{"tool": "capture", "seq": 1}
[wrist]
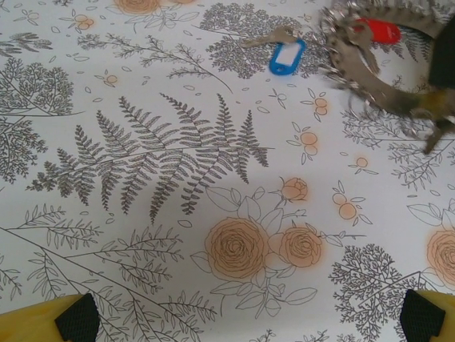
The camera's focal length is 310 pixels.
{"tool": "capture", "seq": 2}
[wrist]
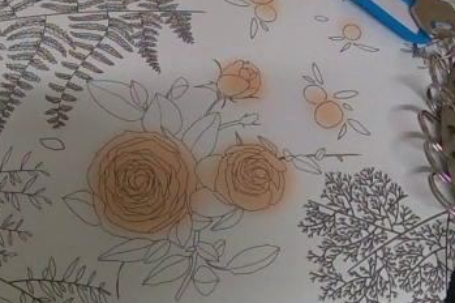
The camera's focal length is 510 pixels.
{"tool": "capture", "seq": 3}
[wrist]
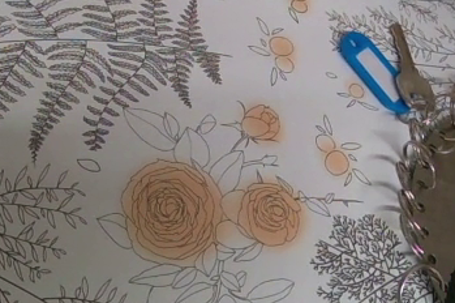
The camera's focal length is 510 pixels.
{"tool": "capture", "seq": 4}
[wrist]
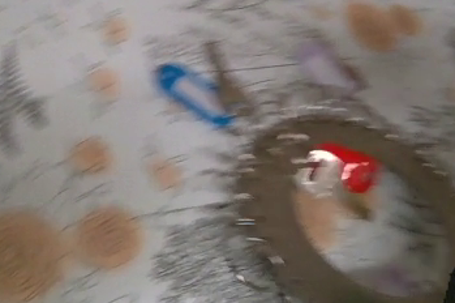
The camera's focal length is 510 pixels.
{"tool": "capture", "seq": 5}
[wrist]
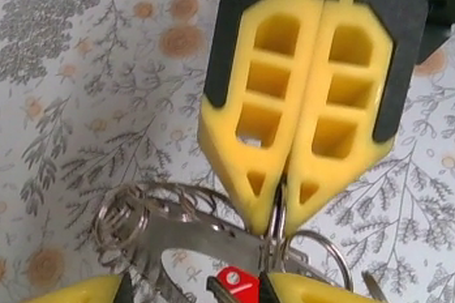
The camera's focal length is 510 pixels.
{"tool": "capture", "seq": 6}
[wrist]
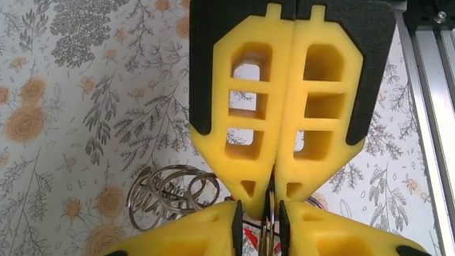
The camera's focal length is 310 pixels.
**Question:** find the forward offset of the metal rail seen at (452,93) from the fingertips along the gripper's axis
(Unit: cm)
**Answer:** 24.2 cm

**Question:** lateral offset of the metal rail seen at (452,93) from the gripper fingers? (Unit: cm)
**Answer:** 21.6 cm right

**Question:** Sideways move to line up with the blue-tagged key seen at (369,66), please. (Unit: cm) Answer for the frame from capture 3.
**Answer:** 9.1 cm right

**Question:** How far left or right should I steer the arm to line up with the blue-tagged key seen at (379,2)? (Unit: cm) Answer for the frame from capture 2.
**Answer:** 8.6 cm right

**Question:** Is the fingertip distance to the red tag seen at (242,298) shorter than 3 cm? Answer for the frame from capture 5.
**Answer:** No

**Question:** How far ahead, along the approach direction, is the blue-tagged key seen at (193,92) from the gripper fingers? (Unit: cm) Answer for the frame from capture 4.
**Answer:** 19.1 cm

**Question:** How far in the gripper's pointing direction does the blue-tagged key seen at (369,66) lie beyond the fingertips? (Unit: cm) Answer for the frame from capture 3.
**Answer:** 17.2 cm

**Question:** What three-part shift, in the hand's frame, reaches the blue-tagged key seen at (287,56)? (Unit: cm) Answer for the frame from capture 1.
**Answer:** 3.6 cm right, 6.1 cm up, 22.0 cm forward

